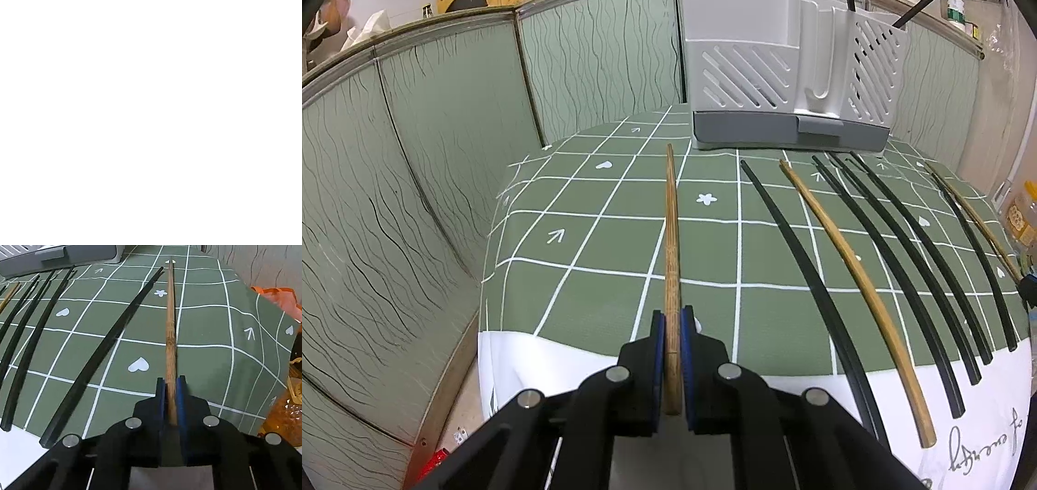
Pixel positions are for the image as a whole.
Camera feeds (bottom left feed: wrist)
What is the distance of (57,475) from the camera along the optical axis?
5.7cm

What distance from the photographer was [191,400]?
0.101 metres

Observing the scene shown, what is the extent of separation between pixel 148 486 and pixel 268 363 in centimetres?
16.1

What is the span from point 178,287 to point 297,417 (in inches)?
12.19

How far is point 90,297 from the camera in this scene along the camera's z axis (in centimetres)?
21.0

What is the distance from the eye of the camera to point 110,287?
8.70 inches

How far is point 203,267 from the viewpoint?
0.816 ft

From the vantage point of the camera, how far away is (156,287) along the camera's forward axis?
0.714 feet

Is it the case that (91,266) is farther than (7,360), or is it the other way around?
(91,266)

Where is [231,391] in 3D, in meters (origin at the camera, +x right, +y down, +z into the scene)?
(0.063, 0.020, 0.149)

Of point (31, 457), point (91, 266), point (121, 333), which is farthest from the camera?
point (91, 266)

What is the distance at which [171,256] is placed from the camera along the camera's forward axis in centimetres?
27.9

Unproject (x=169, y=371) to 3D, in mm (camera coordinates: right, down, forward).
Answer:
(13, 3, 140)

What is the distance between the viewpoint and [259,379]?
172 mm

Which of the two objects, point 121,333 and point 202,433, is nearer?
point 202,433

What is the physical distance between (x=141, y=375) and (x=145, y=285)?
0.126 meters

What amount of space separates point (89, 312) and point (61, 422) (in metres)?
0.115
